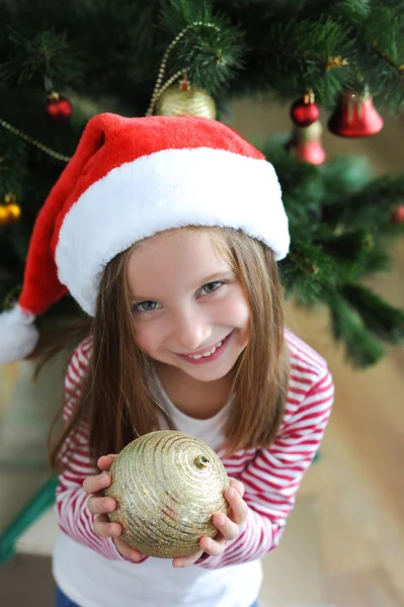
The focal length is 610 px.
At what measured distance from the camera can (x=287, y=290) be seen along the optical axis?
89 cm

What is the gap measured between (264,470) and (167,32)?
1.91 feet

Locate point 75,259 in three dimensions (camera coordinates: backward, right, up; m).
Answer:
(-0.67, -0.14, 0.05)

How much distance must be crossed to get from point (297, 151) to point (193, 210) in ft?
1.35

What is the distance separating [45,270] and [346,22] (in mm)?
472

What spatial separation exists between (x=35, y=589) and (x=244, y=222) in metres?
0.81

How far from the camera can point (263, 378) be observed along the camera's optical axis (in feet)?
2.48

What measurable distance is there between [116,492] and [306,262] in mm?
409

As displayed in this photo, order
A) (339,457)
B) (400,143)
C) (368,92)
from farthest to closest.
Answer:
(400,143), (339,457), (368,92)

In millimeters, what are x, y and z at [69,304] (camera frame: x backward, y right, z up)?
(-978, -213, -1)

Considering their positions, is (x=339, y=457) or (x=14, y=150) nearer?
(x=14, y=150)

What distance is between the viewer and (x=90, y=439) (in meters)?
0.82

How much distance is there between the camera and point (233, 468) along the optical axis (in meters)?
0.83

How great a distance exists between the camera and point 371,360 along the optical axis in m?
1.10

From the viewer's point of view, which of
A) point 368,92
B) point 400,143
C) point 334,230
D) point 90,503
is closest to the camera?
point 90,503

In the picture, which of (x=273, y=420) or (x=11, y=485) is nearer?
(x=273, y=420)

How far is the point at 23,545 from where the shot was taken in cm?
109

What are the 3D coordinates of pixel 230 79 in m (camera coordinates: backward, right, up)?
(-0.85, 0.04, 0.31)

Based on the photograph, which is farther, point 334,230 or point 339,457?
point 339,457

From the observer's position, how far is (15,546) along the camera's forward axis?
109cm

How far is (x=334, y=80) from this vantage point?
28.7 inches

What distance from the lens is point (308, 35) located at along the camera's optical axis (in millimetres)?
713

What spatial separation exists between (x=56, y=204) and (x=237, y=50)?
0.28 meters
